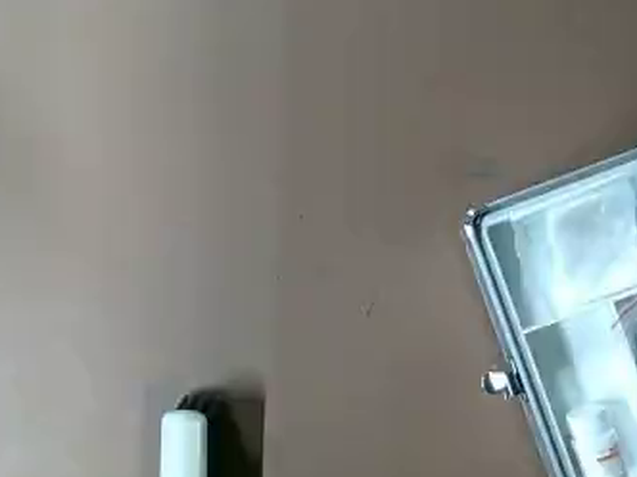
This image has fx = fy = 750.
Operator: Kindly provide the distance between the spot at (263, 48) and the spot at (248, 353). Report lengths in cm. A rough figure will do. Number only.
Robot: 27
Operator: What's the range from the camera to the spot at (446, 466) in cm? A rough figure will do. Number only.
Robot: 62
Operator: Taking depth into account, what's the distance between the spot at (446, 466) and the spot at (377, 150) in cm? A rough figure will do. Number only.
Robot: 28
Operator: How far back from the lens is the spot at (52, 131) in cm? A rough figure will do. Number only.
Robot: 69
